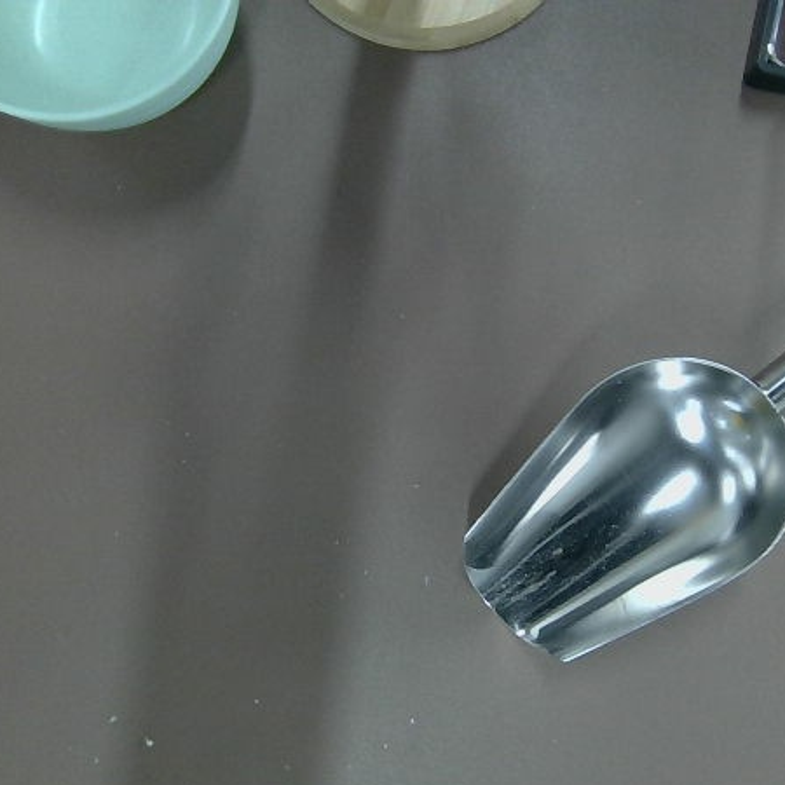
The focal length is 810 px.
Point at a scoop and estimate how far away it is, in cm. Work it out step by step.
Location: (637, 506)
Opposite edges: (687, 358), (781, 535)
Size in the image = √((781 − 687)² + (535 − 358)²) = 200 px
Actual size ≈ 8.1 cm
Distance = focal length × actual size / size in the image = 810 × 8.1 / 200 = 32.8 cm
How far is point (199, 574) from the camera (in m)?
0.36
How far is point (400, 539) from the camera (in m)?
0.36
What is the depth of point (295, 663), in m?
0.36
